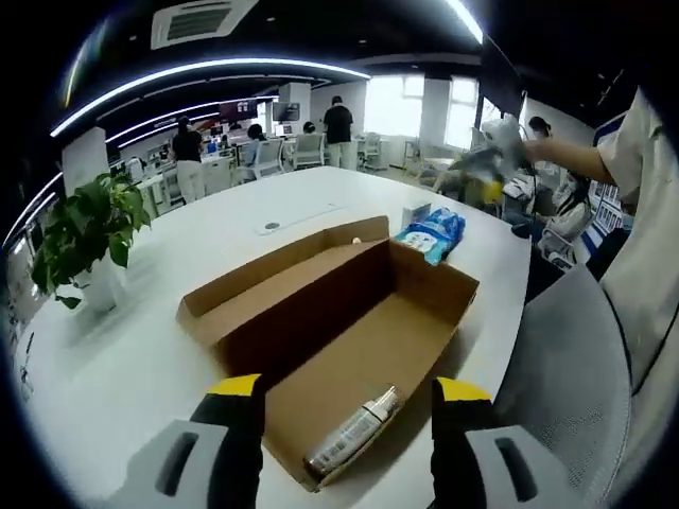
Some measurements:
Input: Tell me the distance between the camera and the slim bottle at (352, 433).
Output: 17cm.
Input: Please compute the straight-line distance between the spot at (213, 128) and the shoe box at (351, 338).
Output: 653cm.
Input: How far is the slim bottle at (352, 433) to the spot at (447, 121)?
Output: 489cm.
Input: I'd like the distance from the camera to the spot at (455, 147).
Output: 349cm.
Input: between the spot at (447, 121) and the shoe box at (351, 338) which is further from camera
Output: The spot at (447, 121).
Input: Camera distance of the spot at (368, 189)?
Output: 85cm.
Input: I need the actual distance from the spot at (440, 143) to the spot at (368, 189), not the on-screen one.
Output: 402cm.
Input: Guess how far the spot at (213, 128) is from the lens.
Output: 407cm.
